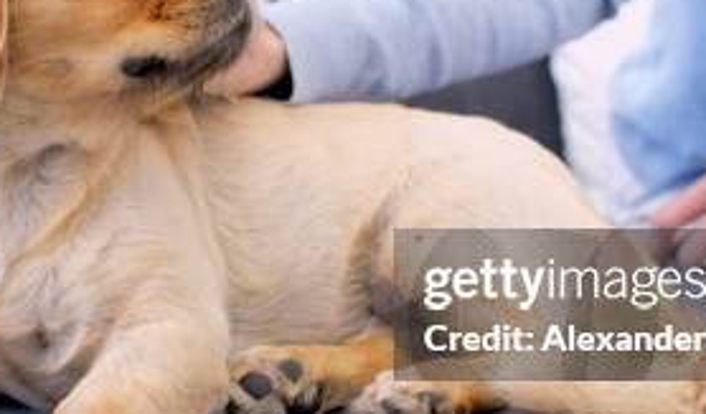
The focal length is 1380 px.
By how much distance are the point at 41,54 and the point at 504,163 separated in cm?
47

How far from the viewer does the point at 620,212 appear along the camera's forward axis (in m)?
2.02

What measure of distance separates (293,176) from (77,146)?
0.25 metres

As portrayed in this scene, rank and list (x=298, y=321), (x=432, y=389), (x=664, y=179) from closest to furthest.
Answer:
(x=432, y=389), (x=298, y=321), (x=664, y=179)

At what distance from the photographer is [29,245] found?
1.08 meters

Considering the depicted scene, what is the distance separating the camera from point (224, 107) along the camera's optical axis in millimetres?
1341

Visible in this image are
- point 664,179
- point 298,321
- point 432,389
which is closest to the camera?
point 432,389

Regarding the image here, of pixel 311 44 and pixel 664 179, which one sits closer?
pixel 311 44

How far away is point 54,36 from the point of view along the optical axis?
3.56 ft

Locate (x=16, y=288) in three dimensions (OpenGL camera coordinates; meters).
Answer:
(-0.26, -0.06, -1.07)

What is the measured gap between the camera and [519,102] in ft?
7.60

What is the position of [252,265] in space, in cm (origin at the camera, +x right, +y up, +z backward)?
(-9, -5, -128)

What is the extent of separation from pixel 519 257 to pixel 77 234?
0.40 meters

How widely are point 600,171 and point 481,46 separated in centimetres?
83

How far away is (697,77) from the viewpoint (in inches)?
70.5

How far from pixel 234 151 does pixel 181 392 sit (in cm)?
36

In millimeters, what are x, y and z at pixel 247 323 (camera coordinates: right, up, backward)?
(-97, -107, -1267)

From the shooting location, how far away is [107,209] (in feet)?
3.67

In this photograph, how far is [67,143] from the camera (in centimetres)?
112

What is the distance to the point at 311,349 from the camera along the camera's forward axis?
1.17 metres

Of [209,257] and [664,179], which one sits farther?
[664,179]

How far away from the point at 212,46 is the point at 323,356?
28cm
